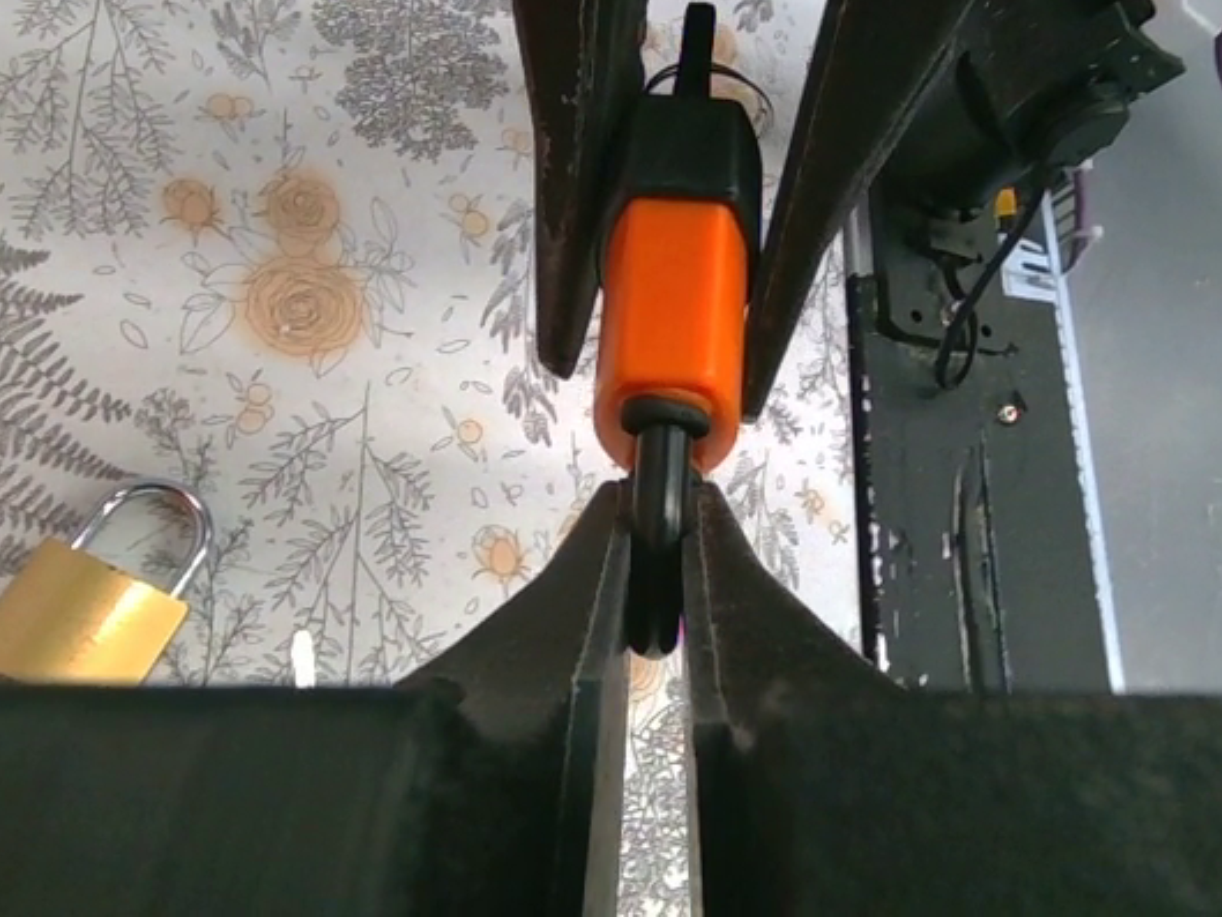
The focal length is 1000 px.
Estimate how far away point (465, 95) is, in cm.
42.7
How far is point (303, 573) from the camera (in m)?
0.336
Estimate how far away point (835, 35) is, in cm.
12.4
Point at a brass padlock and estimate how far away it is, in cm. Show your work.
Pixel: (82, 627)
Opposite edges: (41, 546), (165, 643)
Size in pixels = sqrt((165 - 41)^2 + (643 - 546)^2) = 157 px
Actual size: about 4.7 cm
Depth = focal length * actual size / size in pixels = 1000 * 4.7 / 157 = 29.9 cm
